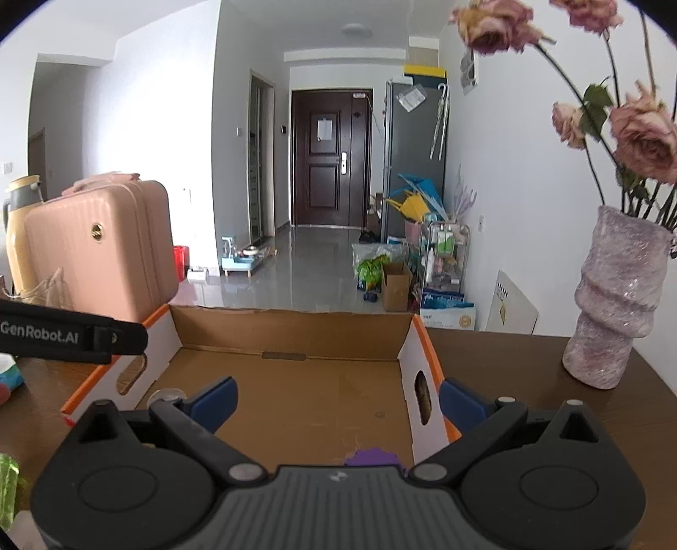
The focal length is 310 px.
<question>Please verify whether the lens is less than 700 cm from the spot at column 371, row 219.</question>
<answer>Yes.</answer>
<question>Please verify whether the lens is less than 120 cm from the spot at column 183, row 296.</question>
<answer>No.</answer>
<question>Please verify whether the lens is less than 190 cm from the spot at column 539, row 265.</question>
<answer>Yes.</answer>
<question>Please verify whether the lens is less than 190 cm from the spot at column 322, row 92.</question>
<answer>No.</answer>
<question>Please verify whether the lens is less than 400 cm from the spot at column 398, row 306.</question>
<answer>Yes.</answer>
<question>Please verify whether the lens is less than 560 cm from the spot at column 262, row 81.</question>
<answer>Yes.</answer>
